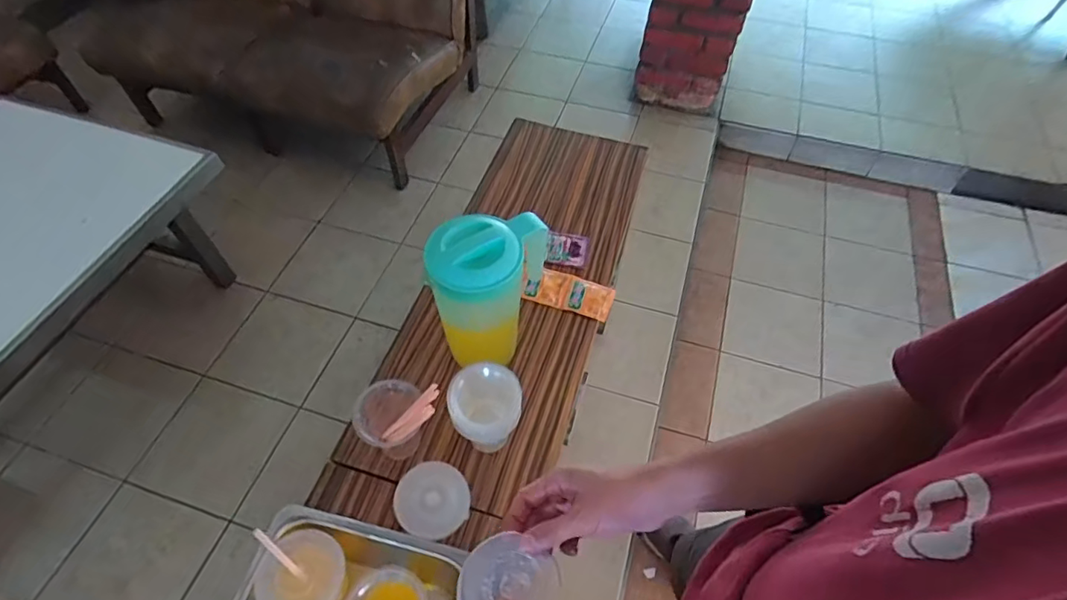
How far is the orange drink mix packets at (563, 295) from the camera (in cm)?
92.8
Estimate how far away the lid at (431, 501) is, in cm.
71.0
